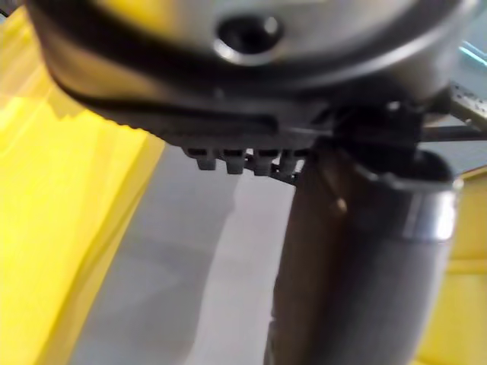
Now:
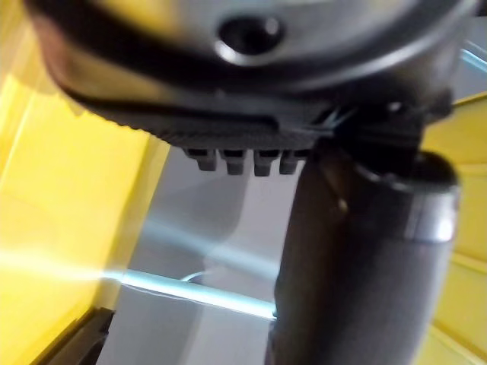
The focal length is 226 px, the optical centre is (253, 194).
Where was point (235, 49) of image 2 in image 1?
moved
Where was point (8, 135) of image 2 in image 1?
out of view
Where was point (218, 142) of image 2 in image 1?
on the gripper
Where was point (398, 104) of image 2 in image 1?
on the gripper
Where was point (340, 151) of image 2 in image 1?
on the gripper
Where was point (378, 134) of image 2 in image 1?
on the gripper
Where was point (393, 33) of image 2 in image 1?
on the gripper
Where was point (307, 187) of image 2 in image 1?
on the gripper
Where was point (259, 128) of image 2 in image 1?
on the gripper
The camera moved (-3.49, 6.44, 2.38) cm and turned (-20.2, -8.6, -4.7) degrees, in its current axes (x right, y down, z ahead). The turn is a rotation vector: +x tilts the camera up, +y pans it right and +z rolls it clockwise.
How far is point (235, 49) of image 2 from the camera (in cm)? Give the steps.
Same point in image 1: it moved, so can't triangulate
Depth: about 4.5 cm
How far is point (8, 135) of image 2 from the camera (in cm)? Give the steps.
Same point in image 1: out of view, so can't triangulate
Depth: about 13.1 cm
